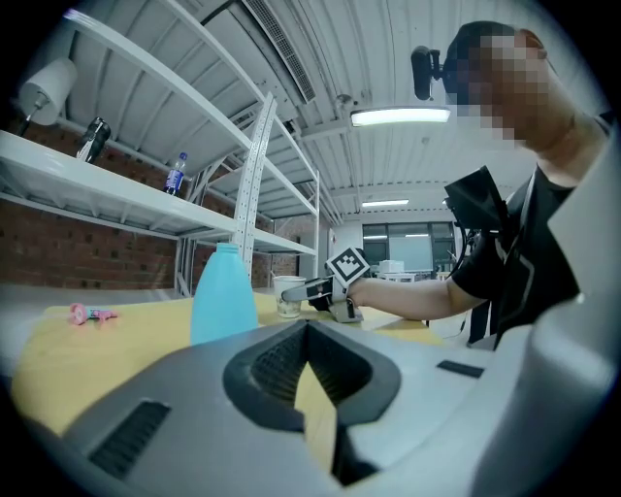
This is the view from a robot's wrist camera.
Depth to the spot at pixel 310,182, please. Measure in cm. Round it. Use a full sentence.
The spot at pixel 310,182 lies at roughly 272 centimetres from the camera.
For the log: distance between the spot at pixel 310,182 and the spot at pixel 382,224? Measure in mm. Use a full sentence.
A straight line from the spot at pixel 310,182 to the spot at pixel 382,224 would be 3492 millimetres long.
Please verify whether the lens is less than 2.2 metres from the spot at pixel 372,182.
no
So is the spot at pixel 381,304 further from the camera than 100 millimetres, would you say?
yes
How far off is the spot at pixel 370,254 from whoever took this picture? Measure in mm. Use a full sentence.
From where the picture was taken, the spot at pixel 370,254 is about 5017 millimetres away.
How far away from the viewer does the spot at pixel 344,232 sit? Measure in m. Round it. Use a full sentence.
Along the camera's viewing axis, the spot at pixel 344,232 is 5.23 metres out.
